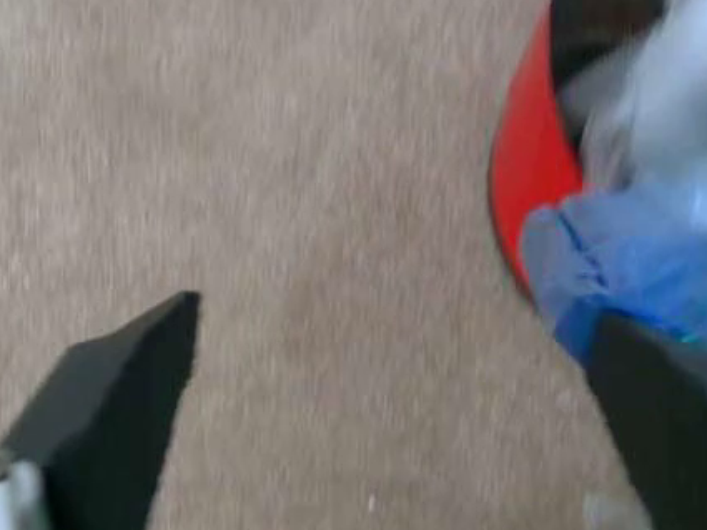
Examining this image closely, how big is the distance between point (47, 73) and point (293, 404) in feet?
0.917

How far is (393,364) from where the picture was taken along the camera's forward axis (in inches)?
16.29

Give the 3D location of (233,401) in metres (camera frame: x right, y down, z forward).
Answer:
(-0.090, 0.078, 0.402)

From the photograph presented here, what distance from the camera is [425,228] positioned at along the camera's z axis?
0.432 m

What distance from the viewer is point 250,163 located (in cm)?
43.1

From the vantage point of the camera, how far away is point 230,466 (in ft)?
1.293

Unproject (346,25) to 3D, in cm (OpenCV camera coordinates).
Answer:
(-0.6, -14.6, 45.3)

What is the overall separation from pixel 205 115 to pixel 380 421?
0.746ft

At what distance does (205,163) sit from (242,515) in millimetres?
206

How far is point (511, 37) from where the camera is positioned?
461 mm

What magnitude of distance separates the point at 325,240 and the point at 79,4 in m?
0.248

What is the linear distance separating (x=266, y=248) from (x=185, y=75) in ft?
0.413

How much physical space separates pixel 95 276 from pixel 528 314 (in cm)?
33.6

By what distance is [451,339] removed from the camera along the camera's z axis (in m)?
0.420

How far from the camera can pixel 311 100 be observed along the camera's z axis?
441 mm

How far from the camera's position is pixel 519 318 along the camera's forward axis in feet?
1.395

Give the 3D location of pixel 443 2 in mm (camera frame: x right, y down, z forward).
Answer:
(74, -162, 461)

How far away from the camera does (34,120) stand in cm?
42.5
